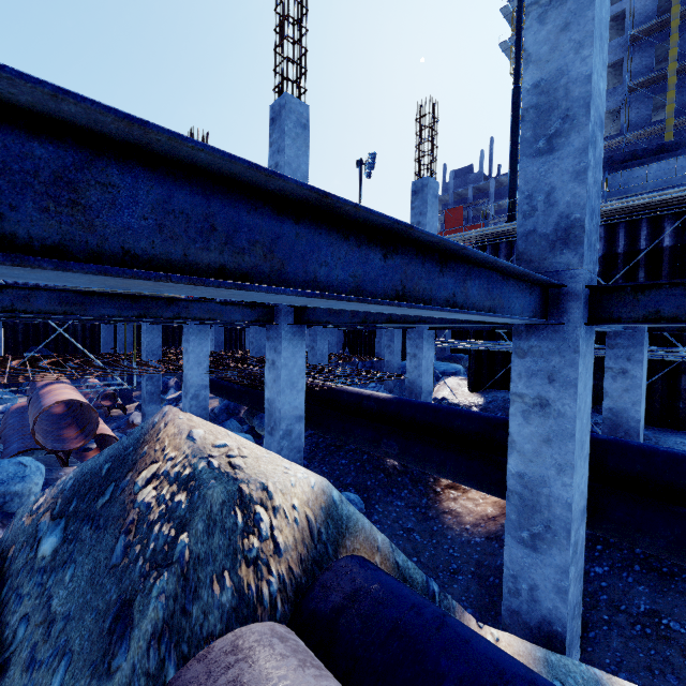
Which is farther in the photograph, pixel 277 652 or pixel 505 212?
pixel 505 212

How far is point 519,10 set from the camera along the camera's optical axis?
43.1 ft

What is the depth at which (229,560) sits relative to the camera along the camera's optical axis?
2322mm

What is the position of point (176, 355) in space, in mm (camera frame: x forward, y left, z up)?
(17156, 8337, -617)

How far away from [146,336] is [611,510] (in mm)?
15296

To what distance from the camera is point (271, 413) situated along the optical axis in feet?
23.4

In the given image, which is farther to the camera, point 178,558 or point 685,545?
point 685,545

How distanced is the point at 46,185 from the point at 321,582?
8.52 feet

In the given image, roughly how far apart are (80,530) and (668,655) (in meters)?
6.62

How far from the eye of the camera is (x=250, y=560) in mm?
2389

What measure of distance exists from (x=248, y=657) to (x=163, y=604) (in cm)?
106

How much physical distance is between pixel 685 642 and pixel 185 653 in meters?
5.79

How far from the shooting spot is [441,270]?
202 centimetres

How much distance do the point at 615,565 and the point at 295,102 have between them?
9837mm

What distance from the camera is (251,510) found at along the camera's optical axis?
2502 millimetres

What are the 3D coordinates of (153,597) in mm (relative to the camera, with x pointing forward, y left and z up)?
(2184, 1204, -1621)

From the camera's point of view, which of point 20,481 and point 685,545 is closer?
point 685,545

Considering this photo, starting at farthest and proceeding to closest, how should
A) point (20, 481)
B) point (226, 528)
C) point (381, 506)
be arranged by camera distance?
point (381, 506) > point (20, 481) > point (226, 528)

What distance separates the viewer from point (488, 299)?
8.10ft

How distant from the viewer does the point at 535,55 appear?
3475 mm

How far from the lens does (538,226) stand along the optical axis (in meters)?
3.46

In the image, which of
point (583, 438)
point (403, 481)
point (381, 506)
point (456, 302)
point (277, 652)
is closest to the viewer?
point (277, 652)

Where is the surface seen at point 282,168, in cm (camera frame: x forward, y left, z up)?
(679, 120, 345)
